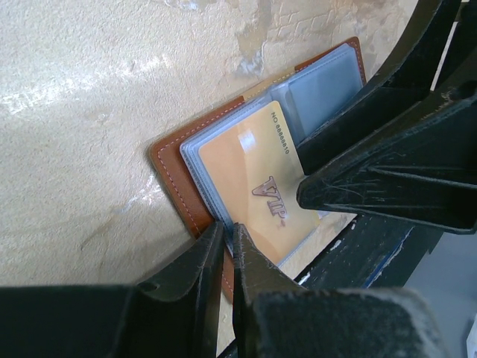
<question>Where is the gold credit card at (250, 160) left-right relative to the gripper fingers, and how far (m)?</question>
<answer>right 0.012</answer>
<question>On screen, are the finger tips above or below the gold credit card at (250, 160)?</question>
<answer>below</answer>
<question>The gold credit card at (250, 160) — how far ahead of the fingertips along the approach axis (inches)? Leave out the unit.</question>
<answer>1.0</answer>
